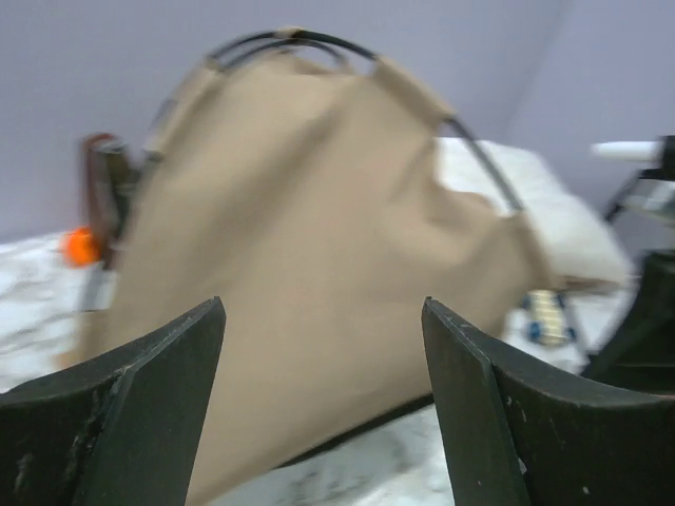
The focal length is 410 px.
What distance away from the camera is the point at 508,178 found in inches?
30.46

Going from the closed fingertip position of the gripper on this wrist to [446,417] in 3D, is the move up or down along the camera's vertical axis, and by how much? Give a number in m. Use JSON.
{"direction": "down", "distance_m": 0.027}

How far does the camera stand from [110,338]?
0.26 meters

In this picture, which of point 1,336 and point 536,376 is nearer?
point 536,376

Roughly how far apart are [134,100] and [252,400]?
49.6 cm

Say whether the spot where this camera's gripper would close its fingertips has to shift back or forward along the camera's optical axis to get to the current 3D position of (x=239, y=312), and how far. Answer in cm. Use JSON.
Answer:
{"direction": "forward", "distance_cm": 12.4}

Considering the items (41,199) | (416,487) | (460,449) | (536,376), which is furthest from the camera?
(41,199)

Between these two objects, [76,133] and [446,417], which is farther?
[76,133]

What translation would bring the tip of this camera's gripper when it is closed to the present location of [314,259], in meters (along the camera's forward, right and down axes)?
(0.135, -0.011, -0.017)

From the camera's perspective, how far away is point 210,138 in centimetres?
27.2

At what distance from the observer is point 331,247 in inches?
11.27

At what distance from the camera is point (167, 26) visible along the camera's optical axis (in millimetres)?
527

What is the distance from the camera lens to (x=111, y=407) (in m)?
0.08

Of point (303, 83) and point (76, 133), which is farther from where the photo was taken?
point (76, 133)

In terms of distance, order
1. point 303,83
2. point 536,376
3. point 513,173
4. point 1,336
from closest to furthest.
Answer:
point 536,376
point 303,83
point 1,336
point 513,173

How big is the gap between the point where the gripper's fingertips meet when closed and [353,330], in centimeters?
13.8

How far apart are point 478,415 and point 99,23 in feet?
1.98

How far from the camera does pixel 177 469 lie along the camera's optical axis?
10.8cm

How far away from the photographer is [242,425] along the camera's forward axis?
10.26 inches

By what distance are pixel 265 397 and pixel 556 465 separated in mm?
227

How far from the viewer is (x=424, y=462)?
480 millimetres

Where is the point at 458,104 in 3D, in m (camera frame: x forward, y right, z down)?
(0.871, 0.250, -0.324)

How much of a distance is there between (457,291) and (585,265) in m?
0.46

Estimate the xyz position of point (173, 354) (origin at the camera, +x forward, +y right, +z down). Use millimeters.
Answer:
(105, -42, 25)

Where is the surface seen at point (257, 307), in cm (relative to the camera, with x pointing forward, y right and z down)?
(27.5, -5.5, 3.3)

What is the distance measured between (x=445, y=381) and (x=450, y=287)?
186mm

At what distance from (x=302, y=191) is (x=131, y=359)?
20.9 centimetres
